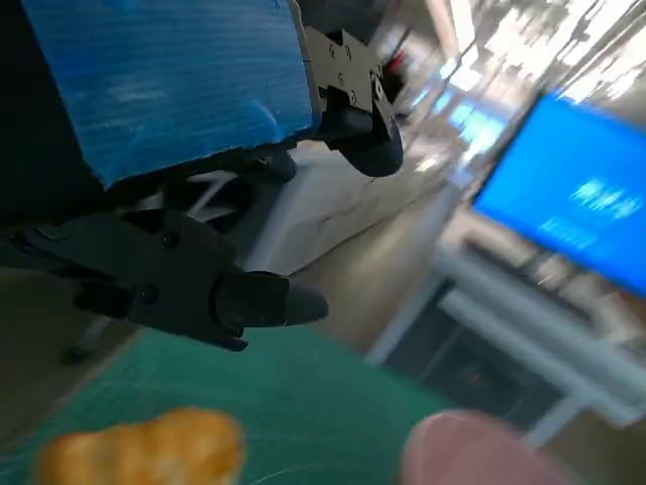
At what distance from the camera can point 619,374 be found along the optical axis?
1109mm

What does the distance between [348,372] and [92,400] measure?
26.8 cm

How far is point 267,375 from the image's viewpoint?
38.2 centimetres

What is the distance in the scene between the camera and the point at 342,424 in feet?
1.24

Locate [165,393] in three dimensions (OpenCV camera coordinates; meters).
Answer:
(-0.122, 0.116, 0.307)

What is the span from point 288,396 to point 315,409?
1.16 inches

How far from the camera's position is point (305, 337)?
466 mm

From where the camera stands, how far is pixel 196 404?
0.31 meters

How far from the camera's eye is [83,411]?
26.2cm

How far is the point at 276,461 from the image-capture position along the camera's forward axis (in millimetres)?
307

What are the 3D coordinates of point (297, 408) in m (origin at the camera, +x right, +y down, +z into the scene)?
(-0.023, 0.151, 0.365)

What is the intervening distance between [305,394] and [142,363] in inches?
6.06

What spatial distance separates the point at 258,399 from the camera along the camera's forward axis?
351mm

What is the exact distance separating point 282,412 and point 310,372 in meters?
0.07

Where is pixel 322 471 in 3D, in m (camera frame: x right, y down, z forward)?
(0.001, 0.186, 0.323)

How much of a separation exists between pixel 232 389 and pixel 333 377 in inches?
5.01

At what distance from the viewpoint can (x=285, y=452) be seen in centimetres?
31.9
